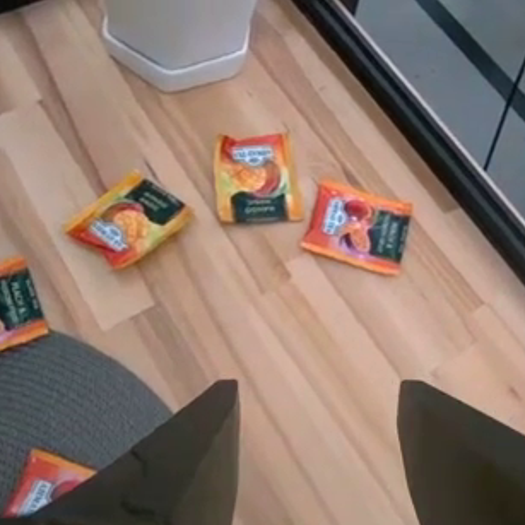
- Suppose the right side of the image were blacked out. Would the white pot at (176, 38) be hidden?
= no
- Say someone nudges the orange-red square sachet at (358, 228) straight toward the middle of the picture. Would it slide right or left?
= left
